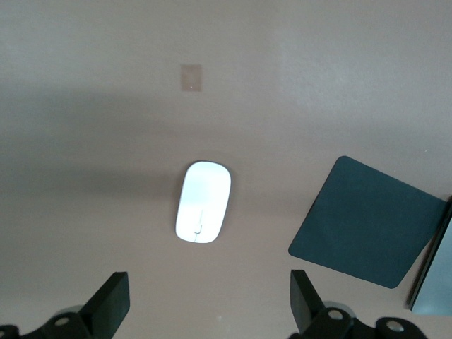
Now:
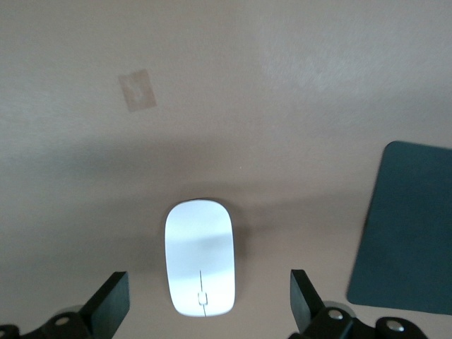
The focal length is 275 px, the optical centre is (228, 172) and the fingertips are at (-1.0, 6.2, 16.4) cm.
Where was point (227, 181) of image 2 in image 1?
[234, 154]
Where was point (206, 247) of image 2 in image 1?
[211, 194]
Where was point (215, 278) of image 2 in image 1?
[210, 216]
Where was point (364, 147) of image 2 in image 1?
[325, 155]
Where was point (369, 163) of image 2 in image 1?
[325, 166]
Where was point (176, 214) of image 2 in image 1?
[196, 167]
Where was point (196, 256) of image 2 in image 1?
[202, 197]
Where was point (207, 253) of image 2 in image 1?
[210, 198]
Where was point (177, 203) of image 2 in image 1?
[198, 161]
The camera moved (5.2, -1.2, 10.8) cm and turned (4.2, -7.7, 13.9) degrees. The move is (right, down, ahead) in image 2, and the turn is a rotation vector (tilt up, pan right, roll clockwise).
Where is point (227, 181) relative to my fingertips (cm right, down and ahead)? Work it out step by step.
In image 1: (234, 154)
Lens distortion: small
With the camera's turn undone = (234, 154) rotated by (-4.2, 7.7, -13.9) degrees = (269, 169)
Disparity in x = 269 − 227 = 42 px
Pixels from centre = 269 − 228 = 41 px
Depth = (focal length × move right − pixels from centre × move ahead) ÷ disparity = (275 × 5.2 − 41 × 10.8) ÷ 42 = (1430 − 442.8) ÷ 42 = 987.2 ÷ 42 = 23.5 cm
Right of the camera = (x − centre x) × depth ÷ focal length = (227 − 228) × 23.5 ÷ 275 = -0.1 cm
Down from the camera = (y − centre y) × depth ÷ focal length = (181 − 172) × 23.5 ÷ 275 = 0.8 cm
From the fingertips = (right, down, depth) − fingertips = (-0.1, 0.8, 23.5) − (-1.0, 6.2, 16.4) = (0.9, -5.4, 7.1) cm
Between the fingers? no
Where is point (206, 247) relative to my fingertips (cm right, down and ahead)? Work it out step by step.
In image 1: (211, 194)
Lens distortion: small
With the camera's turn undone = (211, 194) rotated by (-4.2, 7.7, -13.9) degrees = (256, 213)
Disparity in x = 256 − 206 = 50 px
Pixels from centre = 256 − 228 = 28 px
Depth = (focal length × move right − pixels from centre × move ahead) ÷ disparity = (275 × 5.2 − 28 × 10.8) ÷ 50 = (1430 − 302.4) ÷ 50 = 1127.6 ÷ 50 = 22.6 cm
Right of the camera = (x − centre x) × depth ÷ focal length = (206 − 228) × 22.6 ÷ 275 = -1.8 cm
Down from the camera = (y − centre y) × depth ÷ focal length = (247 − 172) × 22.6 ÷ 275 = 6.2 cm
From the fingertips = (right, down, depth) − fingertips = (-1.8, 6.2, 22.6) − (-1.0, 6.2, 16.4) = (-0.8, 0.0, 6.2) cm
Between the fingers? no
